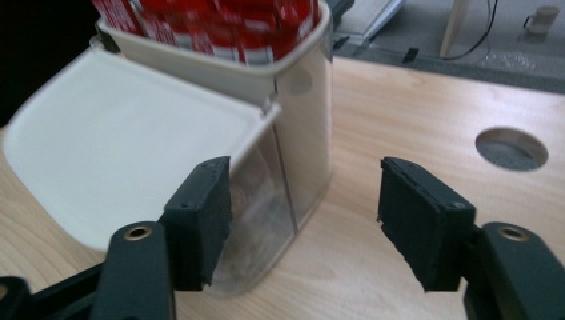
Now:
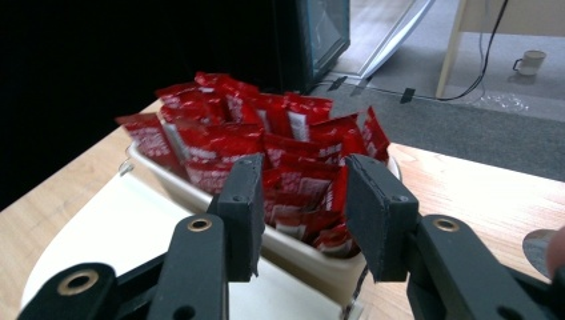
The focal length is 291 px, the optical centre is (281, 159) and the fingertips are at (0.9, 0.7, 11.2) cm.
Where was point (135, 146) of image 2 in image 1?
[103, 18]
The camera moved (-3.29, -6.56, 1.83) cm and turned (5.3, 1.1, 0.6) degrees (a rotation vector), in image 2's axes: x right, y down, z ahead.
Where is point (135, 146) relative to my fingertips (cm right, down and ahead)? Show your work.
Match in image 1: (103, 18)
Lens distortion: small
With the camera's turn undone = (103, 18) rotated by (-5.3, -1.1, -0.6) degrees = (101, 50)
Shift in y = 50 - 146 = -96 px
Pixels from centre = 50 - 159 = -109 px
Depth = (focal length · move down - pixels from centre · move ahead) / shift = (291 · (-6.56) - (-109) · 1.83) / (-96) = (-1908.96 - (-199.47)) / (-96) = -1709.49 / (-96) = 17.8 cm
Right of the camera = (x - centre x) · depth / focal length = (135 - 281) · 17.8 / 291 = -8.9 cm
Down from the camera = (y - centre y) · depth / focal length = (146 - 159) · 17.8 / 291 = -0.8 cm
From the fingertips = (right, down, depth) - fingertips = (-8.9, -0.8, 17.8) - (0.9, 0.7, 11.2) = (-9.8, -1.5, 6.6) cm
Would closing now pinch that exact spot? no
